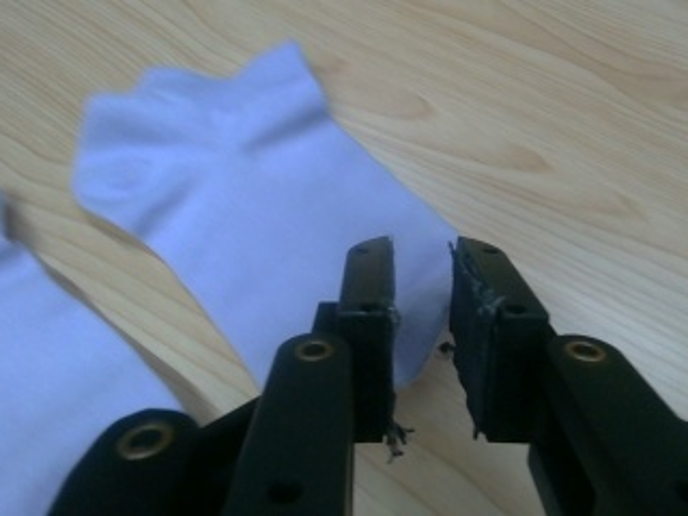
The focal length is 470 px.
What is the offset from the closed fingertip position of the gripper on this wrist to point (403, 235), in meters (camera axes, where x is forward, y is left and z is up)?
(0.054, -0.005, 0.014)

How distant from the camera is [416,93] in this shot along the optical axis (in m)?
0.19

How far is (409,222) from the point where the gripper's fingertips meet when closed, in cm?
6.0

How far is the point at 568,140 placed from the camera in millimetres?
176

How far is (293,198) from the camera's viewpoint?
0.566 ft

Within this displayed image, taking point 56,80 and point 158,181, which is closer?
point 158,181

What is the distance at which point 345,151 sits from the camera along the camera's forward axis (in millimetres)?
179

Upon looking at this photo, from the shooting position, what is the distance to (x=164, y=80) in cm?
19.1

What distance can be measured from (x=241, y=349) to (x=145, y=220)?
0.06m

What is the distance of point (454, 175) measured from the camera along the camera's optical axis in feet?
0.57

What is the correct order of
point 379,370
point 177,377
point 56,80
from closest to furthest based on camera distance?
point 379,370, point 177,377, point 56,80

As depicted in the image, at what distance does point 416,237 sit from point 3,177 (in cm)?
16.0

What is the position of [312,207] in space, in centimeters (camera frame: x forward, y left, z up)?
(17.2, 1.1, 1.8)

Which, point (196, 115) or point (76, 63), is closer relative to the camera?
point (196, 115)

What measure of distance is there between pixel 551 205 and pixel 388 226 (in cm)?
6.1

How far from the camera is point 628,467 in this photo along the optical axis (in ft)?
0.15

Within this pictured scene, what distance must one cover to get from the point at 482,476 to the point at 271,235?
10.4 centimetres

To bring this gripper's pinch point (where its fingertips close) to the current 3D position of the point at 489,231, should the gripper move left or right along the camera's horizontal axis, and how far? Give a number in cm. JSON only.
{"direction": "right", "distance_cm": 3.6}

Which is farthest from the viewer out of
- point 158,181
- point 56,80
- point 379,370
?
point 56,80

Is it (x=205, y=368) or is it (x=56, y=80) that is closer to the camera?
(x=205, y=368)

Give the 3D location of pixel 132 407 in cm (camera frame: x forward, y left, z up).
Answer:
(14.8, 6.5, -4.6)

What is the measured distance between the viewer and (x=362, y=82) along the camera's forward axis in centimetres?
19.1

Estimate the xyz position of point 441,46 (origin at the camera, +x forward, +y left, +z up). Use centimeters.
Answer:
(19.5, -4.2, 9.0)

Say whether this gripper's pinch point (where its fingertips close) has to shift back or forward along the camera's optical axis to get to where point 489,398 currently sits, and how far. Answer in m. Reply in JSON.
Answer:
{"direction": "back", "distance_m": 0.034}

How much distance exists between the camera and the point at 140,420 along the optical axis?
0.06 metres

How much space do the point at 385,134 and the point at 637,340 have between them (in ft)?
0.38

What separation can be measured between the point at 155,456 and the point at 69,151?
0.17 metres
